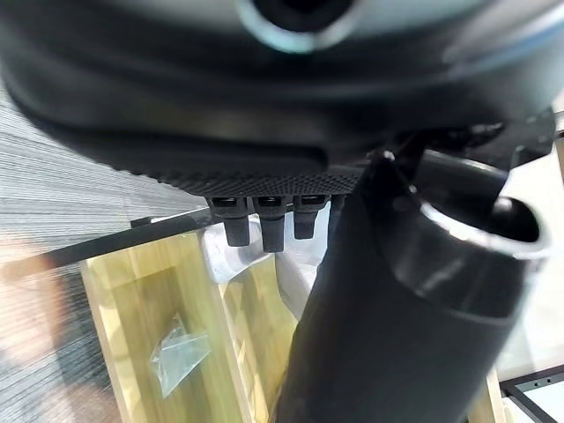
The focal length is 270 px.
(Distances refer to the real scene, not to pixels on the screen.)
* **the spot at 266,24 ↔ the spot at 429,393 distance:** 8.5 cm
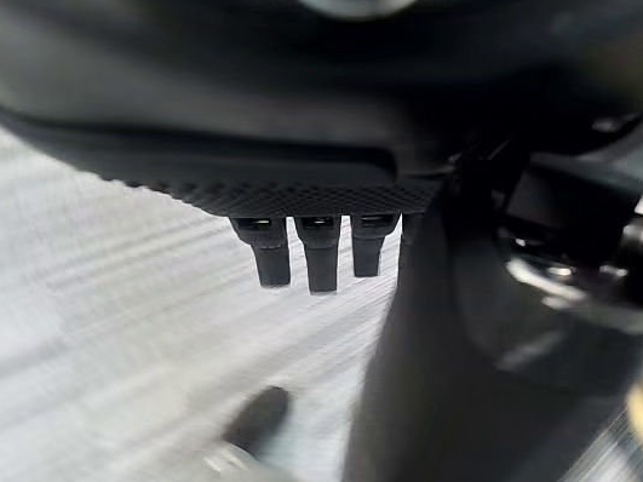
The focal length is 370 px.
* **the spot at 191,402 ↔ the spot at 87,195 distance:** 35.9 cm
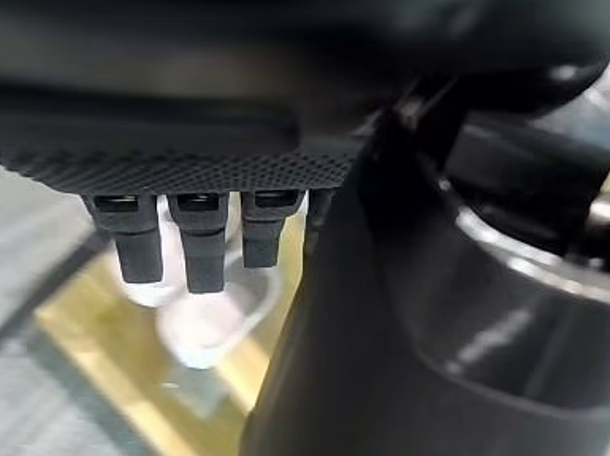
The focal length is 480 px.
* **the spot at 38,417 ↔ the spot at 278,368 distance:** 73.5 cm
